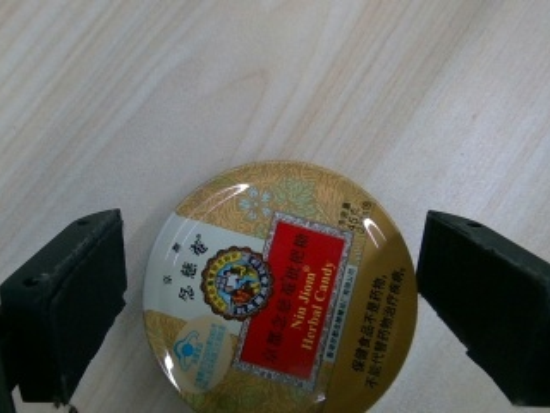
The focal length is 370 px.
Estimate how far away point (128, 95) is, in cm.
12.4
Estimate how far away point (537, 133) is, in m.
0.124
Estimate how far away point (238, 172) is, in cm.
9.7
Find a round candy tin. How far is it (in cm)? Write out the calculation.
Pixel: (281, 291)
Opposite edges: (145, 286), (415, 286)
Apparent size = 415 - 145 = 270 px
True size ≈ 6.9 cm
Depth = focal length × true size / apparent size = 370 × 6.9 / 270 = 9.5 cm
